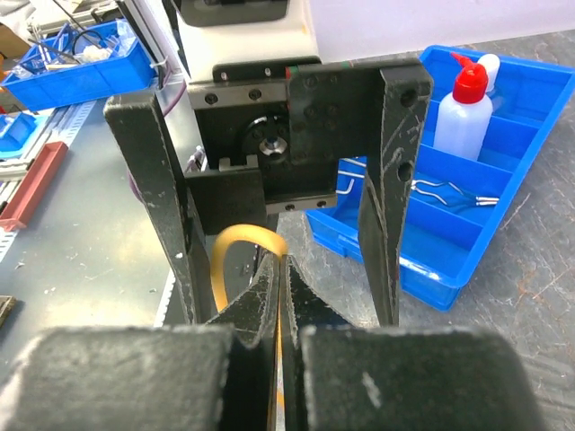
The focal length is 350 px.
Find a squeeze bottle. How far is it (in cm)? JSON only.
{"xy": [464, 121], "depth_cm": 40.6}
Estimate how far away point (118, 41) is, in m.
0.845
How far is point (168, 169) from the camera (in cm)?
15.3
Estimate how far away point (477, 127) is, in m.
0.412
